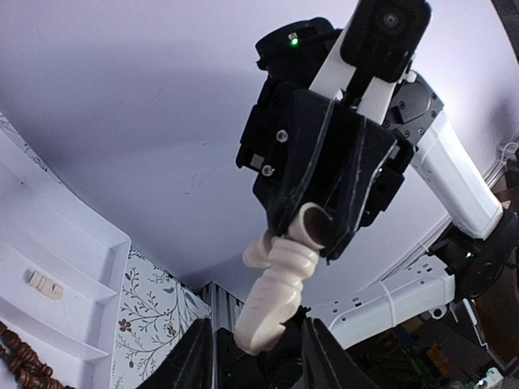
To be in line with the white tray seen at x=53, y=235, the fingertips should slide 248 millimetres to the left.
In the pointing direction, the distance still to close between the jaws and the white tray seen at x=53, y=235 is 156 millimetres.
